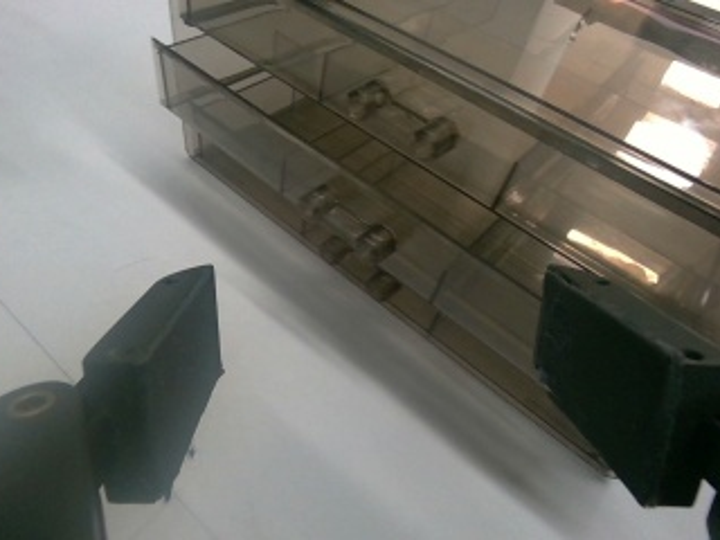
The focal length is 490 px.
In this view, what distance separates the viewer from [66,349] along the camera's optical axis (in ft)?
0.569

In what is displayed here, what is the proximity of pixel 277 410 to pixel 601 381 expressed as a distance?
0.118 metres

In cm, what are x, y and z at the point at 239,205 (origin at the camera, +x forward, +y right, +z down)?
(23.3, -5.8, -3.1)

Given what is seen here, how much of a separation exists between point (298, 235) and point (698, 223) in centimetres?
15.1

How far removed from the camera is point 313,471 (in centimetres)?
16.2

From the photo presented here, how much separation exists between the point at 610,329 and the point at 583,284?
0.012 meters

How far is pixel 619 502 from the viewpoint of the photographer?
17.4 cm

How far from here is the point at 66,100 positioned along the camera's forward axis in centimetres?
26.4

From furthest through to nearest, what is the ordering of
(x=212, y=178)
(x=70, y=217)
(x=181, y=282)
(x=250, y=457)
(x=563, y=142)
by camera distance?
(x=212, y=178), (x=70, y=217), (x=250, y=457), (x=563, y=142), (x=181, y=282)

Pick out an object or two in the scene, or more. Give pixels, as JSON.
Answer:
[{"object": "smoky transparent drawer box", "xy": [487, 169]}]

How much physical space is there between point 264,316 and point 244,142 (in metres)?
0.069

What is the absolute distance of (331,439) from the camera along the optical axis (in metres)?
0.170

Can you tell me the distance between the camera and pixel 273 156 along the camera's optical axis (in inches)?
7.08

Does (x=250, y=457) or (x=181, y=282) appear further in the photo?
(x=250, y=457)

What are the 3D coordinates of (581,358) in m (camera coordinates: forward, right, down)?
(0.087, 0.038, 0.016)

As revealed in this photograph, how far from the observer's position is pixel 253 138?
7.16 inches

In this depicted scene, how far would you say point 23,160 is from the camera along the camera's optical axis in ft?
0.753

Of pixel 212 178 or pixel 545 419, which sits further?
pixel 212 178
